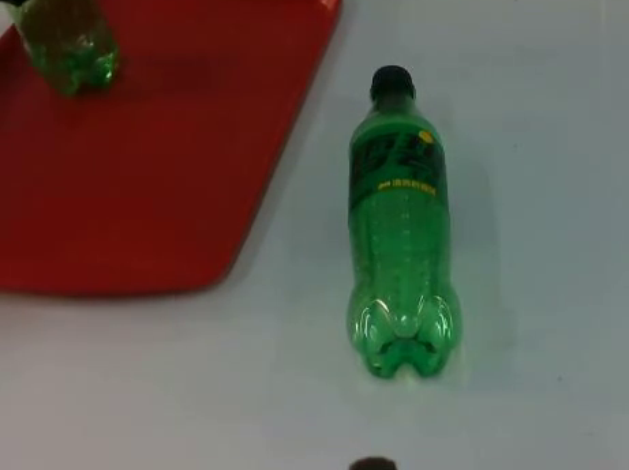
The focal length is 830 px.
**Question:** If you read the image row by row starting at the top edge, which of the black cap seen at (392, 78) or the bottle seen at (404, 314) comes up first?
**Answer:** the black cap

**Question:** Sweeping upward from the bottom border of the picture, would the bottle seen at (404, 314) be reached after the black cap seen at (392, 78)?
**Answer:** no

